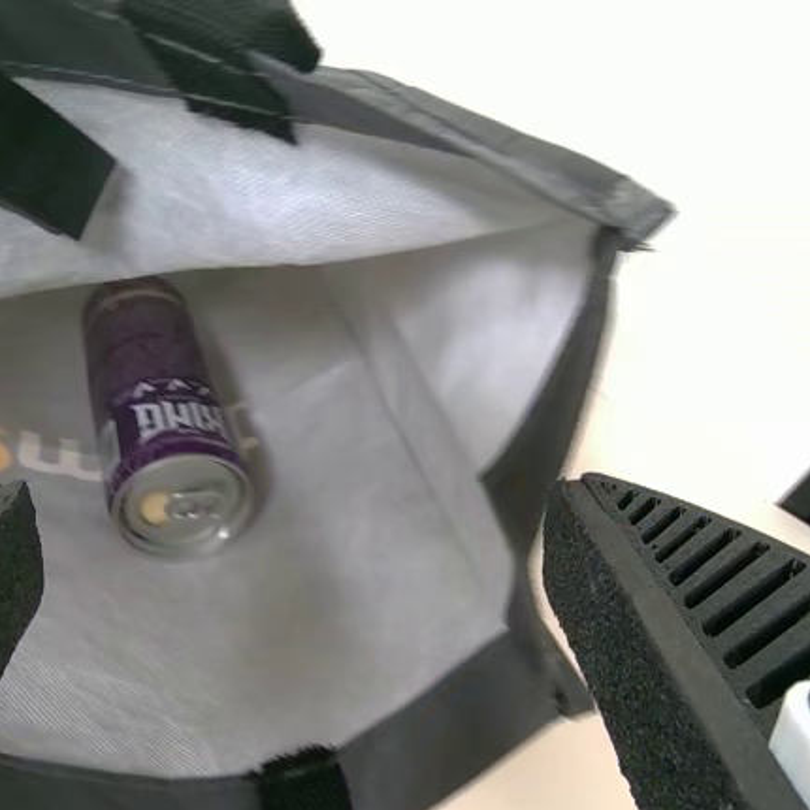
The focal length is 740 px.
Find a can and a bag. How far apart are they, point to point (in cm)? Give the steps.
Can: pixel (179, 488), depth ≈ 29.3 cm
Bag: pixel (409, 225), depth ≈ 16.9 cm
Offset in the image plane ≈ 10.4 cm
Depth offset = 29.3 - 16.9 = 12.4 cm
Total distance = √(offset in the image plane² + depth offset²) = √(10.4² + 12.4²) = 16.2 cm
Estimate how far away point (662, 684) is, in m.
0.075
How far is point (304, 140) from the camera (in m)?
0.164
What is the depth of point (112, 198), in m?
0.184
